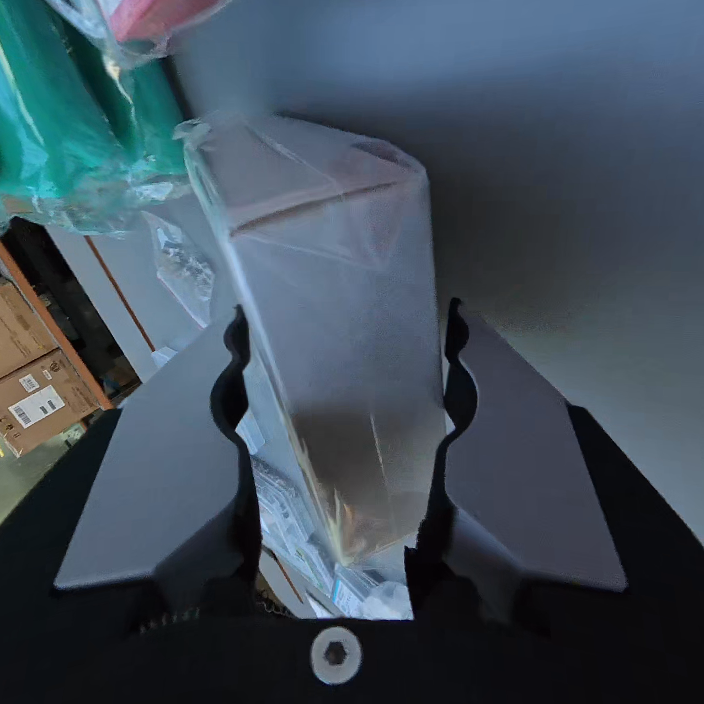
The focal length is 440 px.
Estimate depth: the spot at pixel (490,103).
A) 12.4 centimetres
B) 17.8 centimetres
A)
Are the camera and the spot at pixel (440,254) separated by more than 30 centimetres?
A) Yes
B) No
B)
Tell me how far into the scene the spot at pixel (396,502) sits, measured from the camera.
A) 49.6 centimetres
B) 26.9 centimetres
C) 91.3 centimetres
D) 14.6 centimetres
D)
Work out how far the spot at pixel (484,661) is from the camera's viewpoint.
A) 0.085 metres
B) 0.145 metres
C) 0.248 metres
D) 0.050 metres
D)
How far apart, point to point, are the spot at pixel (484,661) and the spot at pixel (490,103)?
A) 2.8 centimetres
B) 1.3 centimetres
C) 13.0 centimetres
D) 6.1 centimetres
C)
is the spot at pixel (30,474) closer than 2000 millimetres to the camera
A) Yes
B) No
B)
